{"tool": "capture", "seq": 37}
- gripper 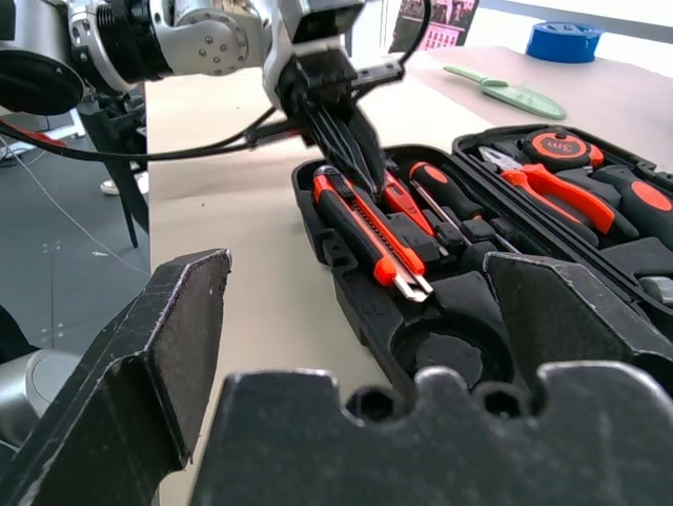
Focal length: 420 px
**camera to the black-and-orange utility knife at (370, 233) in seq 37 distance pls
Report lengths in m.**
about 0.26 meters

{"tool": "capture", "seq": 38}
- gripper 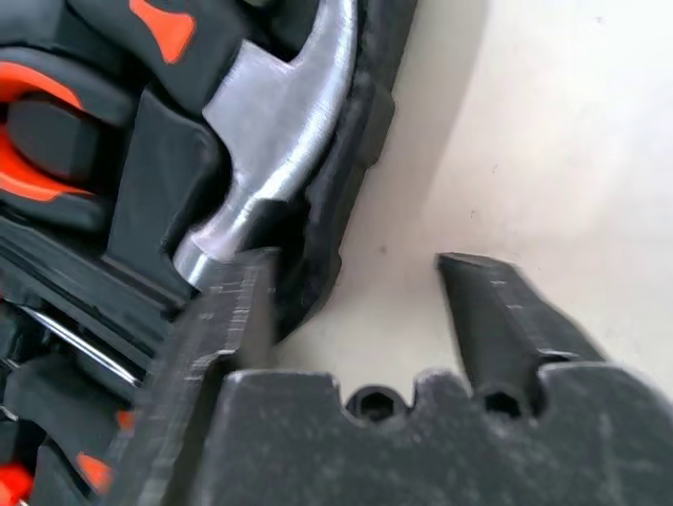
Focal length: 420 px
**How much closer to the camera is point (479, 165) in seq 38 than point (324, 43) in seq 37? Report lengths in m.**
0.16 meters

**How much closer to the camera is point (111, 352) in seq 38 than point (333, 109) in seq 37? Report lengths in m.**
0.15 meters

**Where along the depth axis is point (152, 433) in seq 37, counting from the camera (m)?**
about 0.06 meters

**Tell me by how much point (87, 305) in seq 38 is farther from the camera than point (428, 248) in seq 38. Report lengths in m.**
about 0.02 meters

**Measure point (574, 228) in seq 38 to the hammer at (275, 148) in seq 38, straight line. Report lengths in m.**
about 0.08 meters

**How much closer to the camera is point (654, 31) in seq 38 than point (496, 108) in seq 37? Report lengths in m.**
0.45 meters

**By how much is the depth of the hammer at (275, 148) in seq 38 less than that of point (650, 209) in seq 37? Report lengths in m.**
0.18 meters

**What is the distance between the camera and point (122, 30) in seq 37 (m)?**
about 0.29 meters

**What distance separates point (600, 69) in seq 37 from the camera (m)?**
about 0.70 meters

